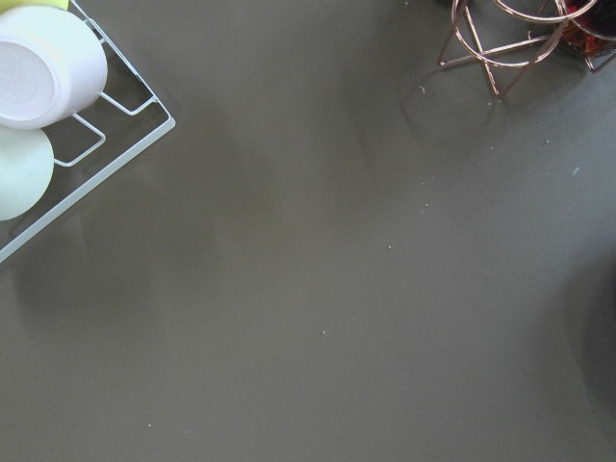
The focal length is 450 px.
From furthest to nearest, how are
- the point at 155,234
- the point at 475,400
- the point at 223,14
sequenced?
the point at 223,14 > the point at 155,234 > the point at 475,400

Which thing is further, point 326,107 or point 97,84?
point 326,107

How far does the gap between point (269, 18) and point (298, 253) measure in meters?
0.224

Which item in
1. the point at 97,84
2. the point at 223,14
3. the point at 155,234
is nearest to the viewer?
the point at 97,84

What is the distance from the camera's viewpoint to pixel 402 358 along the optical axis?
374 mm

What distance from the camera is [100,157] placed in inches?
16.05

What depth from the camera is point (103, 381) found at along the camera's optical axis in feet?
1.249

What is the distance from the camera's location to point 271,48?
0.417 metres

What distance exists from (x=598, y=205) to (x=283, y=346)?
0.297m

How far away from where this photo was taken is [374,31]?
0.415 m

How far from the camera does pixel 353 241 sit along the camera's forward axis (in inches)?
15.32

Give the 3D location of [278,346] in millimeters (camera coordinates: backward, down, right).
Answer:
(-379, 95, -25)

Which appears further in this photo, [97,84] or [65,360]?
[65,360]

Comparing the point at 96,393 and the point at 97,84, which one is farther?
the point at 96,393

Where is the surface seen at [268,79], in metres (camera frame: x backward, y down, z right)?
(-0.413, -0.142, -0.037)

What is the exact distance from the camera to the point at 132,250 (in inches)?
15.59

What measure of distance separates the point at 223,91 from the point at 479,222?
0.846ft

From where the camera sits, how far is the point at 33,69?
25.4 cm

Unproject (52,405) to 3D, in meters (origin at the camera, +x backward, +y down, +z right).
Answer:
(-0.380, 0.147, -0.218)

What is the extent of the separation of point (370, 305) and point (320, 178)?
0.391 ft

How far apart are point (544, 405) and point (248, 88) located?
37.3 cm

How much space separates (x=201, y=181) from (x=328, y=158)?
4.56 inches

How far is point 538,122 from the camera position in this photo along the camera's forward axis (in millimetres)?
397
